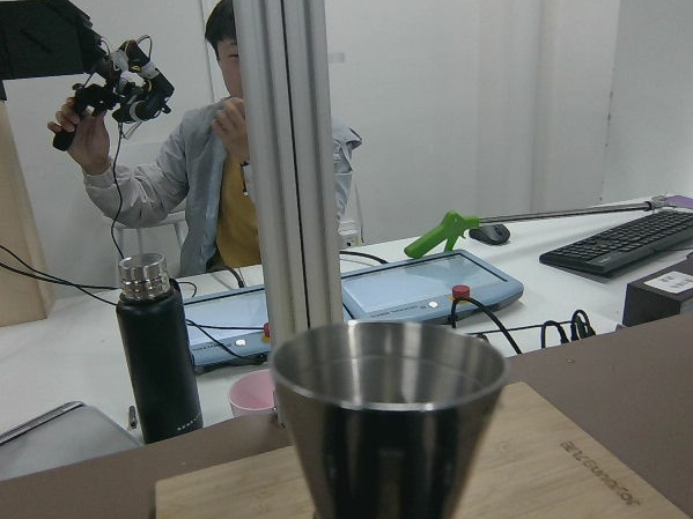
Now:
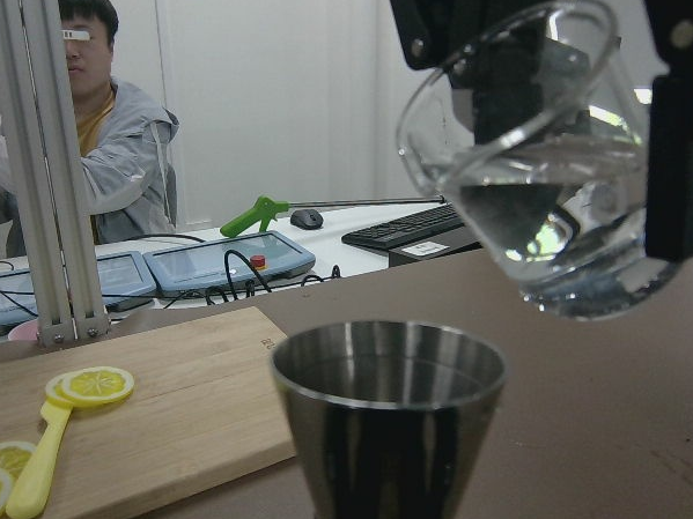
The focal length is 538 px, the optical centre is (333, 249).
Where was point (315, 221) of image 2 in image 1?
[501, 235]
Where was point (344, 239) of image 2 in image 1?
[544, 259]
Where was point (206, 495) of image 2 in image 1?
out of view
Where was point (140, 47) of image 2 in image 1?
hidden
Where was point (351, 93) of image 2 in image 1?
[507, 81]
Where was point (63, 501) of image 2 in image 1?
out of view
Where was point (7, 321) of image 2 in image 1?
[209, 361]
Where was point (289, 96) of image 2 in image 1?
[437, 88]
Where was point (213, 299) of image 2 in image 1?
hidden
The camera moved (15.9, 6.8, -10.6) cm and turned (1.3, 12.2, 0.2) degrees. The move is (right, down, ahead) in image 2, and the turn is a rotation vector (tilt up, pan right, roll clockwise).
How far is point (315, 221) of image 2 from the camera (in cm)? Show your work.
Match in image 1: (501, 235)
Lens distortion: small
Without the rotation = (501, 235) rotated by (-1.3, -12.2, -0.2) degrees = (381, 247)
Shift in x = 381 - 315 = 66 px
Pixels from centre = 381 - 333 = 48 px
Depth = (focal length × move right - pixels from centre × move ahead) / shift = (538 × 15.9 - 48 × (-10.6)) / 66 = (8554.2 - (-508.8)) / 66 = 9063 / 66 = 137.3 cm
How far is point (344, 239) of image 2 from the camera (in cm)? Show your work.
Match in image 1: (544, 259)
Lens distortion: small
Without the rotation = (544, 259) rotated by (-1.3, -12.2, -0.2) degrees = (420, 270)
Shift in x = 420 - 344 = 76 px
Pixels from centre = 420 - 333 = 87 px
Depth = (focal length × move right - pixels from centre × move ahead) / shift = (538 × 15.9 - 87 × (-10.6)) / 76 = (8554.2 - (-922.2)) / 76 = 9476.4 / 76 = 124.7 cm
